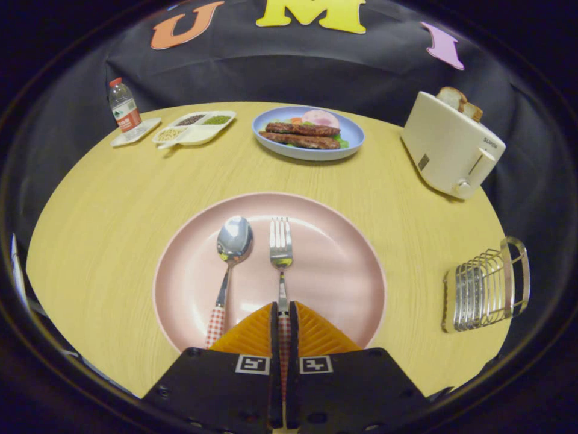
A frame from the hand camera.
Please report the distance between the lens and pixel (165, 207).
=> The camera is 21.1 cm from pixel (165, 207).
Depth estimate for the metal spoon located at (231, 247), please.
=> The metal spoon located at (231, 247) sits about 17.2 cm away.
Range to the pink plate located at (333, 284)?
=> Depth: 16.6 cm.
Camera distance of pixel (209, 233)?
=> The camera is 18.1 cm from pixel (209, 233).
Which sits closer to the camera, the divided white dish located at (194, 127) or the metal fork located at (280, 247), in this frame?
=> The closer one is the metal fork.
camera to pixel (431, 239) distance pls
=> Looks like 21.5 cm.
